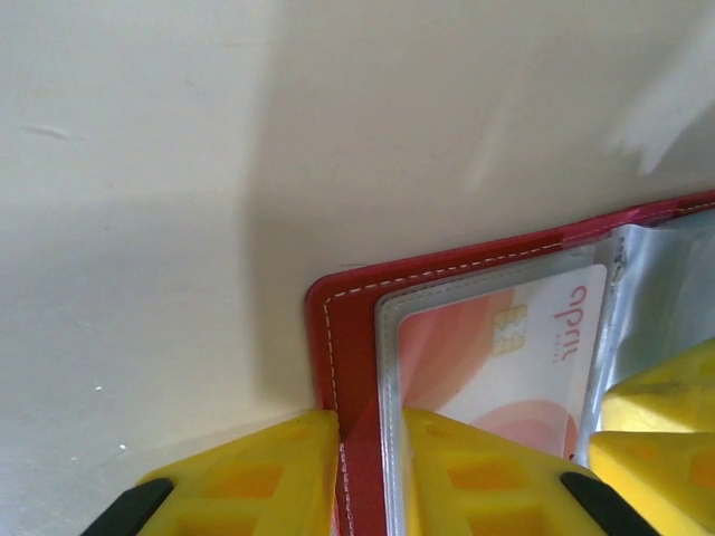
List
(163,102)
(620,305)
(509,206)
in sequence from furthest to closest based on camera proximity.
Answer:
(620,305) → (509,206) → (163,102)

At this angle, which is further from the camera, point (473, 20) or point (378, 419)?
point (378, 419)

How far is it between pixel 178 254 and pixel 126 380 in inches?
0.94

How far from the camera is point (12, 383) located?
66 mm

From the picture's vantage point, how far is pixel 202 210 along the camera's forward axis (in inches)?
2.67

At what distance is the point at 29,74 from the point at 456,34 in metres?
0.06

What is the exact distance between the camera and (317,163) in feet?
0.24

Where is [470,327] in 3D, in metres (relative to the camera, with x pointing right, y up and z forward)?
(0.025, -0.013, 0.096)

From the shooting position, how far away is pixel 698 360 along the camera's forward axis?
0.365 ft

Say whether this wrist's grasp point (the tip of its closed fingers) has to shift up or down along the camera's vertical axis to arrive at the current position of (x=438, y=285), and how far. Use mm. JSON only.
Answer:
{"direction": "up", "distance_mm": 31}

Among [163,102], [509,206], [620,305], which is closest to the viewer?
[163,102]

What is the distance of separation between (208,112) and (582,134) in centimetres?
7.7

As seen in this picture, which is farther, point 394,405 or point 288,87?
point 394,405

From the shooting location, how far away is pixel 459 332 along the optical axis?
0.311ft

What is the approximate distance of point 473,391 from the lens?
0.10 m

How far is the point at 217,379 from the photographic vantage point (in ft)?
0.26

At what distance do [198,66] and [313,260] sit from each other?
0.116 feet

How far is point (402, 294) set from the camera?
8.7 centimetres

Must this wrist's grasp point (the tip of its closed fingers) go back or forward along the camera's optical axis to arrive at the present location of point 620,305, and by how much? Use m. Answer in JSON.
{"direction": "forward", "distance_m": 0.023}

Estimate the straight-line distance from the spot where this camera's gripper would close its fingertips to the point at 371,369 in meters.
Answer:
0.01

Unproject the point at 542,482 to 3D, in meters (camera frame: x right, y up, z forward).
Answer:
(0.026, -0.030, 0.061)

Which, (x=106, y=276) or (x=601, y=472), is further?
(x=601, y=472)

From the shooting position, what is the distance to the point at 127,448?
7.8 cm

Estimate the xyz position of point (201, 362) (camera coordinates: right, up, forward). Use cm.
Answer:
(-2.8, -1.7, 7.7)

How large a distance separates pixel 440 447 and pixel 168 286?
2.03 inches

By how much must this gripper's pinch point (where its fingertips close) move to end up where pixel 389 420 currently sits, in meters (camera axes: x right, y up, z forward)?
(0.005, 0.001, 0.003)

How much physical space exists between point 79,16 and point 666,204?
131 millimetres
